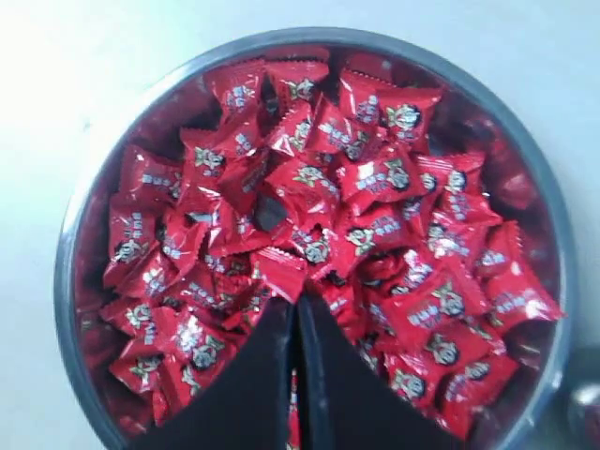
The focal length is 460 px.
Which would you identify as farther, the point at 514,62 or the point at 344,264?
the point at 514,62

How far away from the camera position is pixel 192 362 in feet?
0.710

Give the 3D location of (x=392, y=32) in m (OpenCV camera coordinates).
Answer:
(0.051, -0.094, 0.253)

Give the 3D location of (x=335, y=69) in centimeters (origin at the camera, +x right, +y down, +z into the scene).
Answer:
(1.8, -6.7, 22.9)

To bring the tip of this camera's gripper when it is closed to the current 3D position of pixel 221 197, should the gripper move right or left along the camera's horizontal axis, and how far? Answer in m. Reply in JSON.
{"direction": "left", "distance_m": 0.036}

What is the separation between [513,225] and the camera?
224 millimetres

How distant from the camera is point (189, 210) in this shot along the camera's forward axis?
235 mm

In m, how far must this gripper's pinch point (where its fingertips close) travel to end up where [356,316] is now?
0.093

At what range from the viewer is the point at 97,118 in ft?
0.843

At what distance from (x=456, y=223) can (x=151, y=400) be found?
0.170 metres

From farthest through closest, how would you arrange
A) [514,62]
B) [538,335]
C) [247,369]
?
[514,62] → [538,335] → [247,369]

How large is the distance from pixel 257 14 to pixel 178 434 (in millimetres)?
238

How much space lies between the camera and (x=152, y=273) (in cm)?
23.0

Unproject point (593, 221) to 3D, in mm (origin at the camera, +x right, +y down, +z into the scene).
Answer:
(152, 8, 241)

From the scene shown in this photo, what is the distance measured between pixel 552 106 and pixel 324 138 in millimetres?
125

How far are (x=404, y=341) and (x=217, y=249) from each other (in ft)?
0.324

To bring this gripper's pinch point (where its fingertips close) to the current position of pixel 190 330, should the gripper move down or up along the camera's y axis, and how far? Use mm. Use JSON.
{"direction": "down", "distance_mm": 27}

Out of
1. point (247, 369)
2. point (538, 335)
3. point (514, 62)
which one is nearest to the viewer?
point (247, 369)

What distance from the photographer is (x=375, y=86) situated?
22.8 centimetres

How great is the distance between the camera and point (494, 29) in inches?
9.82

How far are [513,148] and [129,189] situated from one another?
0.180m

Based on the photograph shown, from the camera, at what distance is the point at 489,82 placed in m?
0.248

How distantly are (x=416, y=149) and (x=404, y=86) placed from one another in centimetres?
3.2

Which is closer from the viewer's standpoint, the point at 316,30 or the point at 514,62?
the point at 316,30

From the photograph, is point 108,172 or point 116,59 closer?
point 108,172

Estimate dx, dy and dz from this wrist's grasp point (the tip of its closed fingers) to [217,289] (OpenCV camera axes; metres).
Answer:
(-0.038, 0.008, 0.101)

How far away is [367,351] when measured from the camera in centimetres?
22.7
